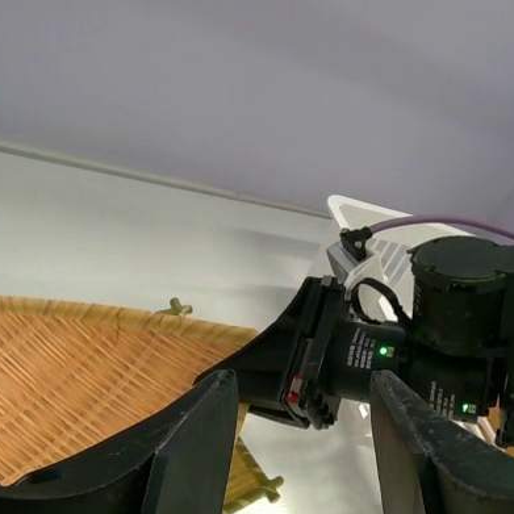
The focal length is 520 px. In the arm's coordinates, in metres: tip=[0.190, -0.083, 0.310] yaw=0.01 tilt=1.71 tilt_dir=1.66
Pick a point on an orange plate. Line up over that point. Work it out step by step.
Orange plate: pixel (42, 381)
Spot straight below the gripper: below the picture
Gap right in the picture ~ -0.100 m
Gap up in the picture ~ 0.153 m
Picture right, in the arm's axes = (cos(yaw), sin(yaw)) = (cos(0.01), sin(0.01)) = (1.000, 0.010)
Picture up, in the arm's axes = (-sin(yaw), cos(yaw)) = (-0.010, 1.000)
Move = gap right * picture right + gap up * picture up = -0.100 * (1.000, 0.010) + 0.153 * (-0.010, 1.000) = (-0.102, 0.152) m
Goal = tip + move = (0.190, -0.083) + (-0.102, 0.152) = (0.088, 0.069) m
Distance to move = sqrt((-0.102)**2 + 0.152**2) = 0.183 m
Lined up before the move (within 0.02 m)? 0.183 >= 0.02, so no
